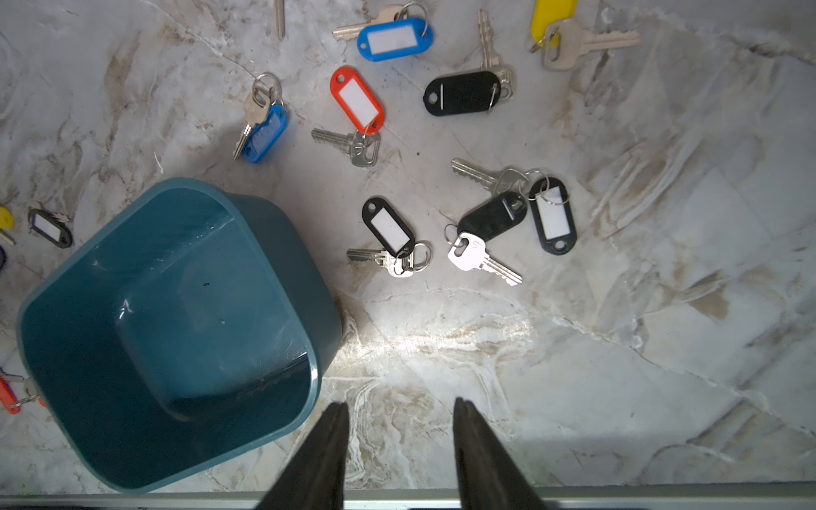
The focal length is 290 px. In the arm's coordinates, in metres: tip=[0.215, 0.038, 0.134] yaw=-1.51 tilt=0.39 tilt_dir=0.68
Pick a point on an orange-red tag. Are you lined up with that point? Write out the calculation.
Orange-red tag: at (352, 94)
Where the gripper would land: (442, 301)
Offset right in the image ~ -0.065 m
Offset up in the image ~ 0.135 m
Image right, in the arm's axes = (cos(yaw), sin(yaw)) = (cos(-1.51), sin(-1.51)) = (0.061, -0.998)
Image up, in the arm's axes = (-sin(yaw), cos(yaw)) = (0.998, 0.061)
Move = offset right * image right + offset up * image up = -0.065 * (0.061, -0.998) + 0.135 * (0.998, 0.061) = (0.131, 0.073) m
Target = tip + move = (0.215, 0.038) + (0.131, 0.073) = (0.346, 0.111) m
Length of the move = sqrt(0.131**2 + 0.073**2) = 0.150 m
Lined up (within 0.02 m)? 0.150 >= 0.02, so no
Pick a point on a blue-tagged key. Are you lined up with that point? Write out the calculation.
Blue-tagged key: at (403, 38)
Where the gripper would land: (442, 301)
Offset right in the image ~ -0.027 m
Offset up in the image ~ 0.162 m
Image right, in the arm's axes = (cos(yaw), sin(yaw)) = (cos(-1.51), sin(-1.51)) = (0.061, -0.998)
Image up, in the arm's axes = (-sin(yaw), cos(yaw)) = (0.998, 0.061)
Move = offset right * image right + offset up * image up = -0.027 * (0.061, -0.998) + 0.162 * (0.998, 0.061) = (0.160, 0.037) m
Target = tip + move = (0.215, 0.038) + (0.160, 0.037) = (0.375, 0.075) m
Length of the move = sqrt(0.160**2 + 0.037**2) = 0.164 m
Lined up (within 0.02 m)? 0.164 >= 0.02, so no
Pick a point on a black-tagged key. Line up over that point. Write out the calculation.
Black-tagged key: at (502, 211)
Where the gripper would land: (442, 301)
Offset right in the image ~ 0.039 m
Offset up in the image ~ 0.062 m
Image right, in the arm's axes = (cos(yaw), sin(yaw)) = (cos(-1.51), sin(-1.51)) = (0.061, -0.998)
Image up, in the arm's axes = (-sin(yaw), cos(yaw)) = (0.998, 0.061)
Move = offset right * image right + offset up * image up = 0.039 * (0.061, -0.998) + 0.062 * (0.998, 0.061) = (0.064, -0.035) m
Target = tip + move = (0.215, 0.038) + (0.064, -0.035) = (0.279, 0.003) m
Length of the move = sqrt(0.064**2 + (-0.035)**2) = 0.073 m
Lined up already (within 0.02 m)? 0.073 >= 0.02, so no
